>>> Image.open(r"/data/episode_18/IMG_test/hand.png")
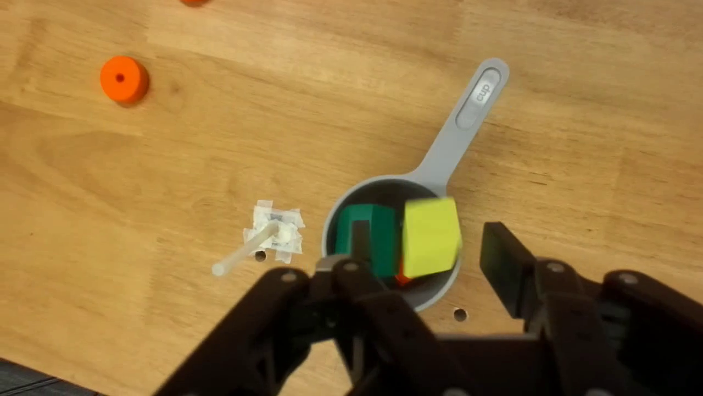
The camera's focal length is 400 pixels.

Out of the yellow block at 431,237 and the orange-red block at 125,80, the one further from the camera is the orange-red block.
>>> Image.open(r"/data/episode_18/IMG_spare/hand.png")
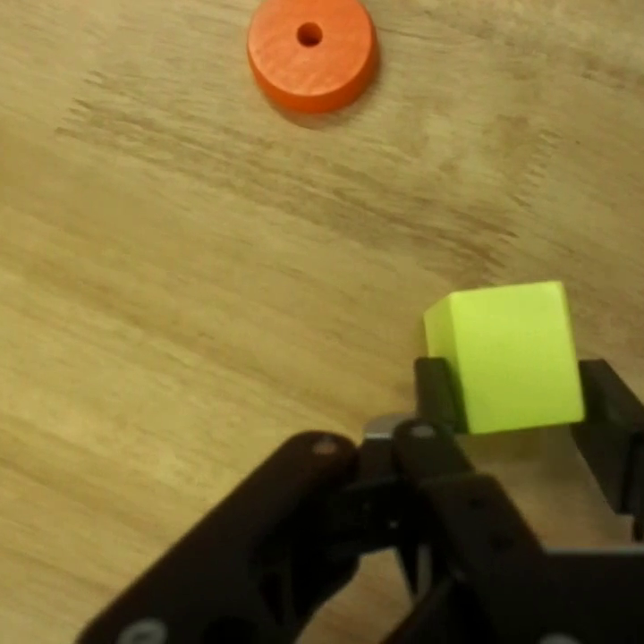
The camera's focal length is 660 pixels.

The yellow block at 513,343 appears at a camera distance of 15.4 centimetres.
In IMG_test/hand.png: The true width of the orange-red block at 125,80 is 3.9 centimetres.
